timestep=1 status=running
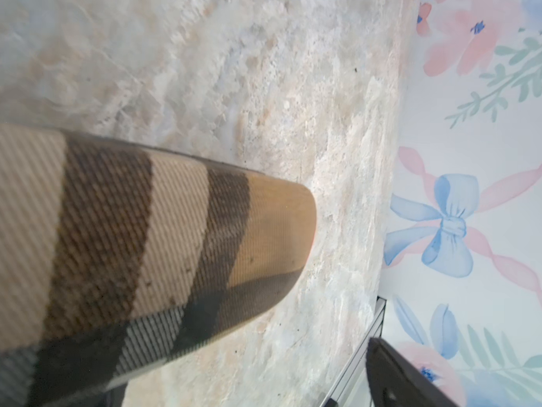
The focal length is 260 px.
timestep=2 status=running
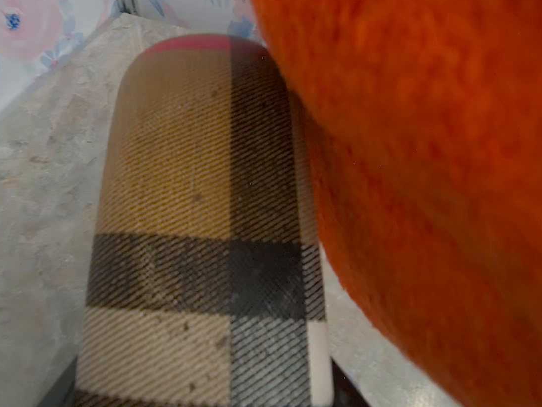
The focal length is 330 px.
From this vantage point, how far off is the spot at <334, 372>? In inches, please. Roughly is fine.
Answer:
Around 4 inches.
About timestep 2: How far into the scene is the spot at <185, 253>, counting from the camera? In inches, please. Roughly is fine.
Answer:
Around 3 inches.
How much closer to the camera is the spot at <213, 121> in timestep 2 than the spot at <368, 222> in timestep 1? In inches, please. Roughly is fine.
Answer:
9 inches.
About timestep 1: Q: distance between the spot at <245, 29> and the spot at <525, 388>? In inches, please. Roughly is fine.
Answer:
Around 22 inches.
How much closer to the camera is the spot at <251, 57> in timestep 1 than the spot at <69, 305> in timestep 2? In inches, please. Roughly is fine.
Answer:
8 inches.
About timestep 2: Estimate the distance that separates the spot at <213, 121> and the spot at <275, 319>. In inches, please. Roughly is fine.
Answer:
Around 2 inches.
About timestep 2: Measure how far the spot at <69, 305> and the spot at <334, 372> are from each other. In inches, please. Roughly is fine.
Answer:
Around 13 inches.
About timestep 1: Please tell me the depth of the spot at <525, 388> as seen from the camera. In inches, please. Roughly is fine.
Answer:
Around 16 inches.
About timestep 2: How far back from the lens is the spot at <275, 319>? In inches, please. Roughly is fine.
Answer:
Around 3 inches.
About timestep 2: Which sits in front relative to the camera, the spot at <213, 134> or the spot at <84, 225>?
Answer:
The spot at <213, 134>.
